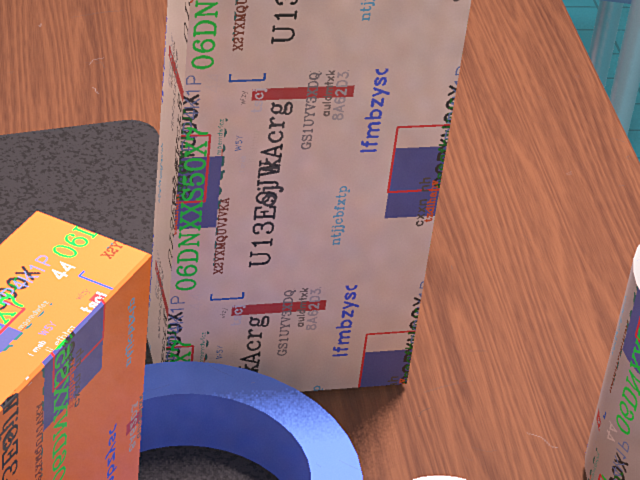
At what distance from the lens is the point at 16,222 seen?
77.1 centimetres

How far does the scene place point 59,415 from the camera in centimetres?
48.4

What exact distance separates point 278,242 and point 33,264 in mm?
177

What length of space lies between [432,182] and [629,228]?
179 millimetres

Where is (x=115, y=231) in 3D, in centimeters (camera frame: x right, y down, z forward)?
(-8.1, -0.3, 77.3)

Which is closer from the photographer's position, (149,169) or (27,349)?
(27,349)

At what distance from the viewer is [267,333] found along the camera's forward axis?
68.6 cm

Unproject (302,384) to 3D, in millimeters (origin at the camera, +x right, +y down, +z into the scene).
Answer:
(-6, 52, 704)

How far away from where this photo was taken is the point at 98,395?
50.3 cm

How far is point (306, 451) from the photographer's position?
0.65 meters

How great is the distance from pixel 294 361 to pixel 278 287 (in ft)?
0.12

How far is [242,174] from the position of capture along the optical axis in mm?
641

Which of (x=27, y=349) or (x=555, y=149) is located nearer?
(x=27, y=349)

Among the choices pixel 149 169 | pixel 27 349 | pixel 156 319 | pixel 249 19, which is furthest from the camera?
pixel 149 169

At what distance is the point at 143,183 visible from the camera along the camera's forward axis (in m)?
0.80

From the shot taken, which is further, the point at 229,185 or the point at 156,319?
the point at 156,319

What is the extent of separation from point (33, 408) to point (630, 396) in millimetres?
242

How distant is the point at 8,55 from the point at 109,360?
397 millimetres

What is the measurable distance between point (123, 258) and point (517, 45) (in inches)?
18.03

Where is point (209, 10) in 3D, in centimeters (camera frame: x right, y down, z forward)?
(-3.4, -7.1, 60.0)

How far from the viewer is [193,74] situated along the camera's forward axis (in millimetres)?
613

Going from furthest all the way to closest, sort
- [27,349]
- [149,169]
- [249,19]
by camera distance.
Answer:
[149,169], [249,19], [27,349]

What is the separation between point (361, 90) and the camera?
63.1cm
